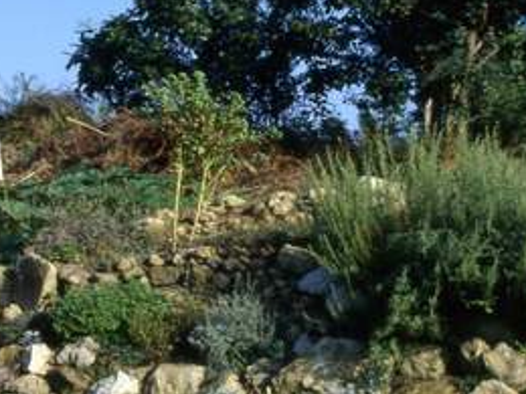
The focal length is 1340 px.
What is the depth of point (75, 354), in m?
7.609
